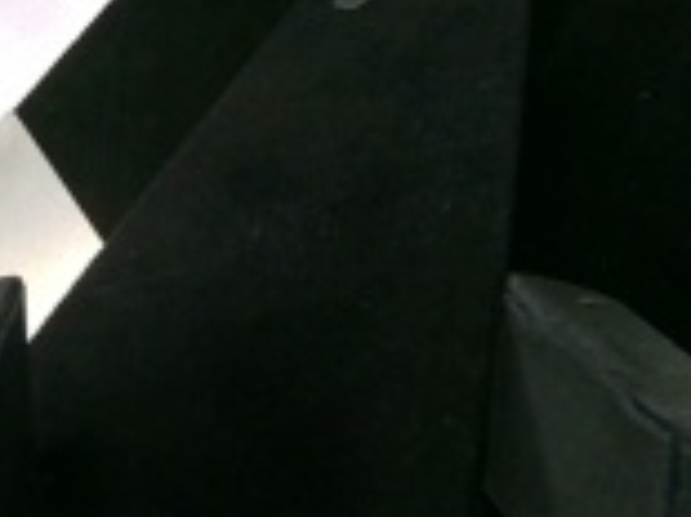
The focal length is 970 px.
quick q: the surface at (492, 278) under 7 in from the cam? Yes or no?
=> Yes
Can you measure the surface at (292, 287) to the surface at (2, 176)? Round it. Use a full sentence.
=> The estimated distance from the surface at (2, 176) to the surface at (292, 287) is 5 in.
Compare the dark strip seen at (287, 305) with the surface at (2, 176): which one is closer to the camera? Use a full sentence.
=> Of the dark strip seen at (287, 305) and the surface at (2, 176), the camera is closer to the dark strip seen at (287, 305).
I'd like the distance from the camera to the surface at (167, 207). Round it. Use a full sentence.
=> The picture puts the surface at (167, 207) at a depth of 5 in.
closer to camera: the surface at (86, 198) or the surface at (657, 434)? Use a full sentence.
=> Of the surface at (86, 198) and the surface at (657, 434), nearest the camera position is the surface at (657, 434).
